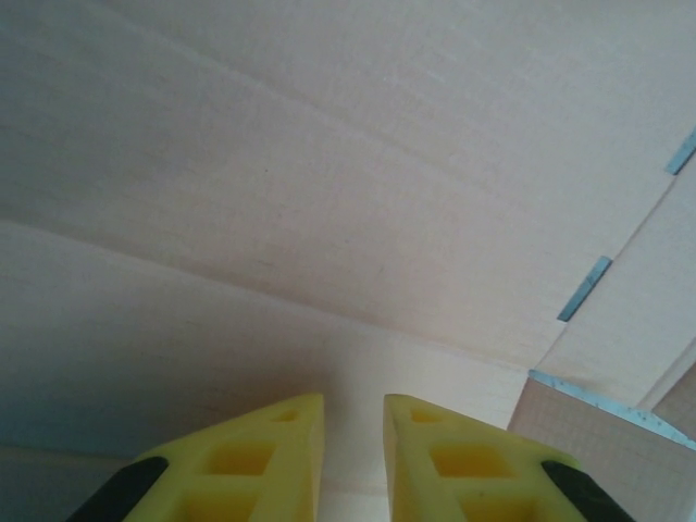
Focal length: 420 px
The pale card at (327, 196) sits 8 centimetres from the camera.
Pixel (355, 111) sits 8 centimetres from the camera.
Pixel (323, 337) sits 9 centimetres from the camera.
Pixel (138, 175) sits 7 centimetres from the camera.
